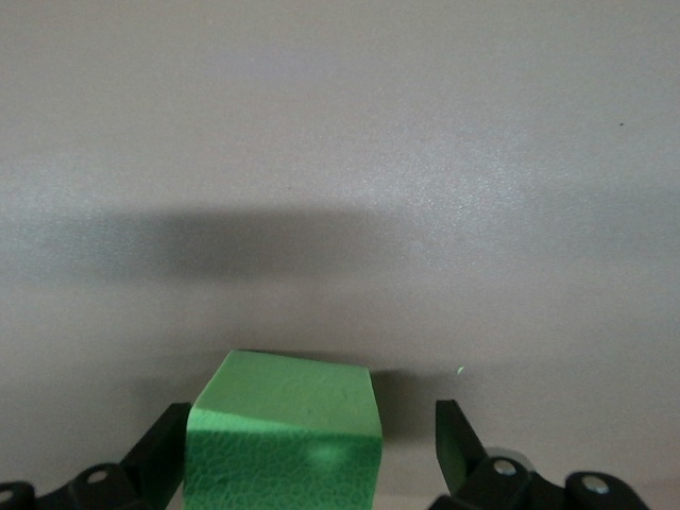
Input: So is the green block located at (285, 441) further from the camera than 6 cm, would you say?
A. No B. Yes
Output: B
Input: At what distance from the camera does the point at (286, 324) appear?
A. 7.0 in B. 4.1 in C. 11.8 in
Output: A
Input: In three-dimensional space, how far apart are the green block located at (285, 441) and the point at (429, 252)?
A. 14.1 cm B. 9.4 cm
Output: B
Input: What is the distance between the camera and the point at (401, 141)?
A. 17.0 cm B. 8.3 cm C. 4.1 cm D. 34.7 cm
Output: A
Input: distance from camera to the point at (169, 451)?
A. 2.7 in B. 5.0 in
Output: B
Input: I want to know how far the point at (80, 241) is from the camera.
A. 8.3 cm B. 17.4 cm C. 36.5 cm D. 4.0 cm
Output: B
